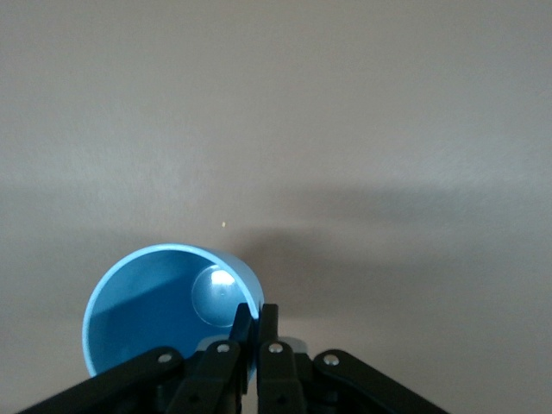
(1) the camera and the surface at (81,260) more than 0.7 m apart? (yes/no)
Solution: No.
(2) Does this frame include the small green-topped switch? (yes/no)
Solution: No.
